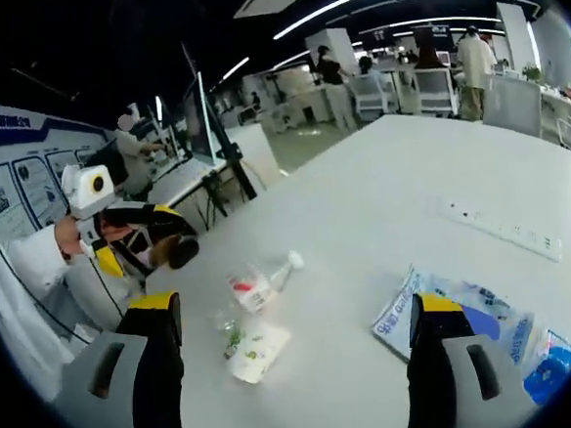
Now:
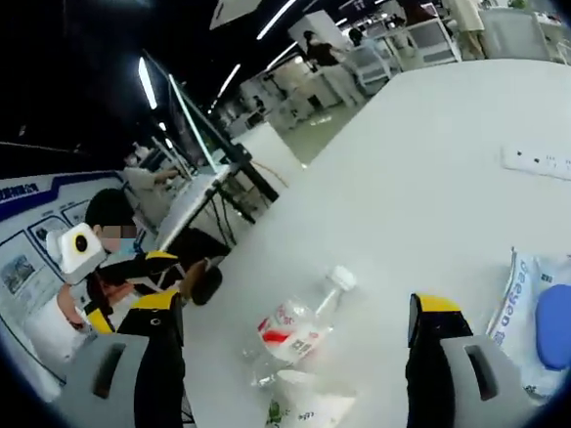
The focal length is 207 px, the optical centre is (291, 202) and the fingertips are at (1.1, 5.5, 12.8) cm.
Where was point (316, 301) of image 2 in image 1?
[272, 271]
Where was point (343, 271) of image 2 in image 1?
[295, 255]
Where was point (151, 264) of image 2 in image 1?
[156, 216]
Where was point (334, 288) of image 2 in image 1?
[287, 265]
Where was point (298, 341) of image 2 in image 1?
[257, 294]
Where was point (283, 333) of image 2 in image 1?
[248, 285]
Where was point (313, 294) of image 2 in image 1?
[272, 265]
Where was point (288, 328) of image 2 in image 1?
[253, 282]
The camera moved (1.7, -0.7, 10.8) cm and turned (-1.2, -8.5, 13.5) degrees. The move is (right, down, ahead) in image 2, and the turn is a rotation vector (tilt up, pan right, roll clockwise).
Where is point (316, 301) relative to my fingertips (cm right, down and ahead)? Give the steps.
In image 1: (272, 271)
Lens distortion: too large to triangulate
Depth ≈ 18.7 cm
Right of the camera ≈ 2.5 cm
Down from the camera ≈ 9.8 cm
From the fingertips = (right, down, depth) - fingertips = (2.5, 9.8, 18.7) - (1.1, 5.5, 12.8) = (1.4, 4.3, 5.9) cm
Between the fingers? no
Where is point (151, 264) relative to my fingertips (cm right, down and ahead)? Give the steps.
In image 1: (156, 216)
Lens distortion: too large to triangulate
Depth ≈ 21.6 cm
Right of the camera ≈ -18.3 cm
Down from the camera ≈ 8.1 cm
From the fingertips = (right, down, depth) - fingertips = (-18.3, 8.1, 21.6) - (1.1, 5.5, 12.8) = (-19.4, 2.6, 8.8) cm
Between the fingers? no
